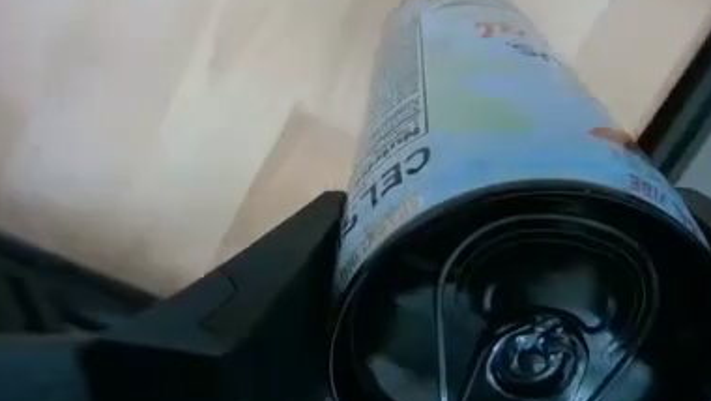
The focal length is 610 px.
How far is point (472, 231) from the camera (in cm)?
8.1
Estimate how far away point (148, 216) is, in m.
0.268
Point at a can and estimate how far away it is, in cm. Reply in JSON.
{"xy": [534, 323], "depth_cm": 8.5}
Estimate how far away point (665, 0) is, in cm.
26.1
